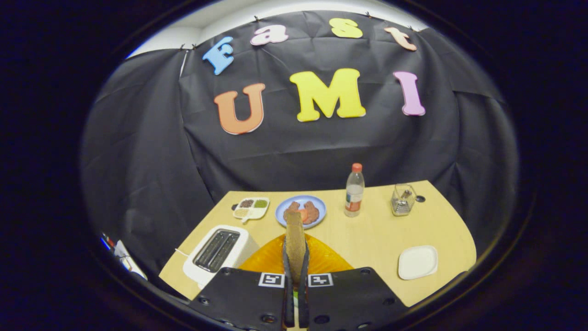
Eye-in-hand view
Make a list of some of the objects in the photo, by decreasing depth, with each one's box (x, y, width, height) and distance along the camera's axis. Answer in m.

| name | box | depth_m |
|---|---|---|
| orange letter U | [214, 83, 51, 52] | 0.772 |
| yellow letter M | [290, 68, 76, 54] | 0.629 |
| blue plate | [275, 195, 51, 34] | 0.605 |
| brown meat piece | [303, 201, 16, 24] | 0.553 |
| clear plastic bottle | [345, 163, 20, 54] | 0.455 |
| white toaster | [183, 225, 76, 64] | 0.264 |

